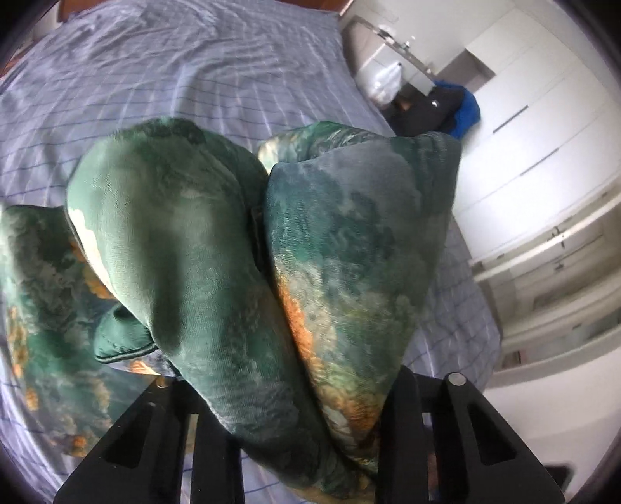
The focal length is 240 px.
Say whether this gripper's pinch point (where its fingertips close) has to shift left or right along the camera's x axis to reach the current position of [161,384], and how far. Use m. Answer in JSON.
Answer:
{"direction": "left", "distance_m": 0.053}

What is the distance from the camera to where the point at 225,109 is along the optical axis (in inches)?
15.07

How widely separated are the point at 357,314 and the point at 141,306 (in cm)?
5.5

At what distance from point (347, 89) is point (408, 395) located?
0.957 m

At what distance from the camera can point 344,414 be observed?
56mm

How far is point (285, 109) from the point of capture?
474mm

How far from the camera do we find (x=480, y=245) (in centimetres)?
179.8

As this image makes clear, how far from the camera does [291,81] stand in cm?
56.6

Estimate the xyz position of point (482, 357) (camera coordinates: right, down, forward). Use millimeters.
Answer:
(441, 259, 441)

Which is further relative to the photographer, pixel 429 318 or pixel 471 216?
pixel 471 216

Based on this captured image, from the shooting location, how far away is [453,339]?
0.428 m

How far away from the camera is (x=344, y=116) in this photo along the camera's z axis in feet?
1.951

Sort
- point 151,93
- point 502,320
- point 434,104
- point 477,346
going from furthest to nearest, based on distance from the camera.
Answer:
point 502,320
point 434,104
point 477,346
point 151,93

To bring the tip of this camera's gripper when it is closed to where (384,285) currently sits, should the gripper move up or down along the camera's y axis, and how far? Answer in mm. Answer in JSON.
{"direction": "up", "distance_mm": 27}

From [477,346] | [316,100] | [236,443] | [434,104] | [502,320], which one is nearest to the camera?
[236,443]

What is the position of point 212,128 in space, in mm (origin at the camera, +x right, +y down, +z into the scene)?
(-163, -217, 345)

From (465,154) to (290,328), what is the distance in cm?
243.8

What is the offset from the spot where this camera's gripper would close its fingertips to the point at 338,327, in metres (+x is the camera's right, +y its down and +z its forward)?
(0.008, -0.017, -0.073)

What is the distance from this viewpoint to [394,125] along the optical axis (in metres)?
1.552

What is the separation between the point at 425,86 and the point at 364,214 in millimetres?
2016

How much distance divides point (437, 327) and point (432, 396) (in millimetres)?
417

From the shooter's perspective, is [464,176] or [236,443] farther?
[464,176]

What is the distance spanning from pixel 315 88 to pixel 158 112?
0.501 m

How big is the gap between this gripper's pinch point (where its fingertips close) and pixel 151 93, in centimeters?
49.4

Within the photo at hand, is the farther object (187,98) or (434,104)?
(434,104)

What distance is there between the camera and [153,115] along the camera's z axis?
29.1 cm

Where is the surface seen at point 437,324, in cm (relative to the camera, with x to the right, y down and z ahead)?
(26.3, 14.1, 41.6)
